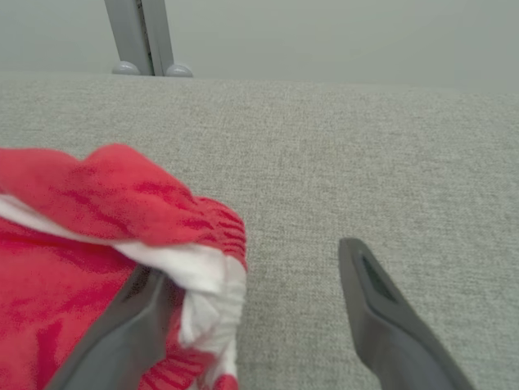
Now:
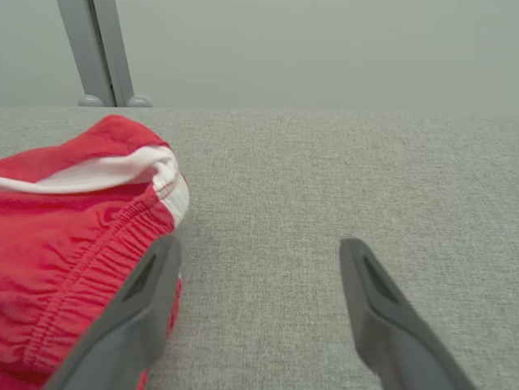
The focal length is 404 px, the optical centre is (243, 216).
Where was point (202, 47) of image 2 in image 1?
[255, 12]
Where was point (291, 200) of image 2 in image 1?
[398, 223]
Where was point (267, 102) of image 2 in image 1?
[325, 79]
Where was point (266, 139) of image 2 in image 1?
[350, 128]
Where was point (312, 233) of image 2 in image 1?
[438, 284]
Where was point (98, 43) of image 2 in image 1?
[137, 5]
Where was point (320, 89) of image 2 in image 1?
[390, 66]
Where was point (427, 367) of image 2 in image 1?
on the gripper
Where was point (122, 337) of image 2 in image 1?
on the gripper
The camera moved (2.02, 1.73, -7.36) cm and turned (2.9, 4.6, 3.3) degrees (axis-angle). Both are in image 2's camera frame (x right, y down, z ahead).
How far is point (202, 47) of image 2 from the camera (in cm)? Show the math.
Same point in image 1: (255, 12)
Lens distortion: small
Without the rotation = (255, 12) rotated by (-2.9, -4.6, -3.3) degrees = (212, 37)
Disparity in x = 212 - 202 = 10 px
Pixels from centre = 212 - 243 = -31 px
Depth = (focal length * move right - pixels from centre * move ahead) / disparity = (404 * 2.02 - (-31) * (-7.36)) / 10 = (816.08 - 228.16) / 10 = 587.92 / 10 = 58.8 cm
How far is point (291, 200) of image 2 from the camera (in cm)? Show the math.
Same point in image 1: (398, 223)
Lens distortion: small
Without the rotation = (398, 223) rotated by (-2.9, -4.6, -3.3) degrees = (363, 235)
Disparity in x = 363 - 291 = 72 px
Pixels from centre = 363 - 243 = 120 px
Depth = (focal length * move right - pixels from centre * move ahead) / disparity = (404 * 2.02 - 120 * (-7.36)) / 72 = (816.08 - (-883.2)) / 72 = 1699.28 / 72 = 23.6 cm
